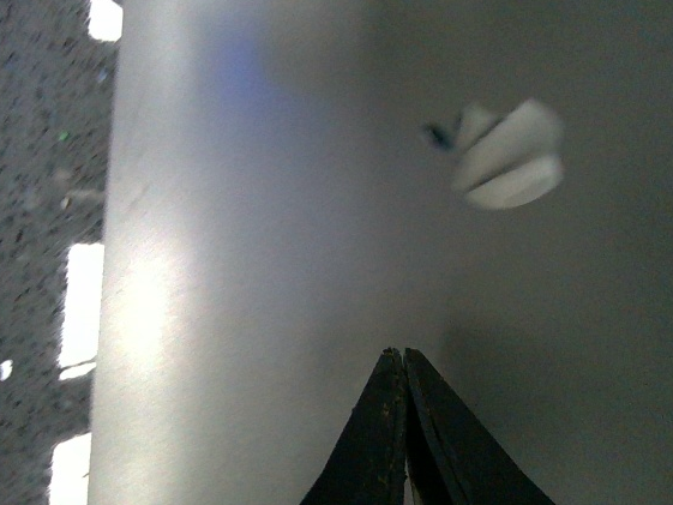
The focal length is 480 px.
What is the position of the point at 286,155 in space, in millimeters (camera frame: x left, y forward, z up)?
(14, 136, 27)

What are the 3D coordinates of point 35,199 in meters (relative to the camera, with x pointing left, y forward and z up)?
(0.092, 0.148, 0.016)

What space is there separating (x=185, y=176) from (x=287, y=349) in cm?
5.8

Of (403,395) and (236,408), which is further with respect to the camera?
(236,408)

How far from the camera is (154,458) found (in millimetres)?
136

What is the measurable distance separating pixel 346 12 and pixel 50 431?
0.496 feet

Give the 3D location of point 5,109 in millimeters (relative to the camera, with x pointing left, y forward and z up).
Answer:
(102, 150, 44)

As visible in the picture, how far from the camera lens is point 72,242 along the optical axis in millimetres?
146

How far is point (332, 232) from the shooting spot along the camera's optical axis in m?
0.13

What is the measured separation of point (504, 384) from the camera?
128 millimetres

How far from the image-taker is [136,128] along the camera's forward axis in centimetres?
14.5

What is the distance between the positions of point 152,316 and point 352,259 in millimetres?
60

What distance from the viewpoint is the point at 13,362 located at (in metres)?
0.14

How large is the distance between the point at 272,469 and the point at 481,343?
66 millimetres

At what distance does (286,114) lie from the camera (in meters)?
0.14

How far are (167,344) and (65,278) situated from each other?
4.0cm

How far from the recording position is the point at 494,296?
0.13 metres

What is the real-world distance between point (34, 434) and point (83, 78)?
4.29 inches

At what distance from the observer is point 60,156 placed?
14.8cm
